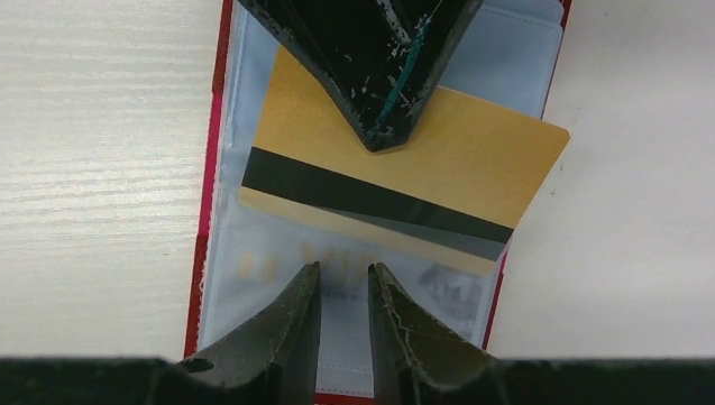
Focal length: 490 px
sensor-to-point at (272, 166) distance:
14cm
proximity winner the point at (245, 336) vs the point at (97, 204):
the point at (245, 336)
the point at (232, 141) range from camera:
14cm
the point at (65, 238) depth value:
15cm
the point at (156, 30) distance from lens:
14cm
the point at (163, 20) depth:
14cm
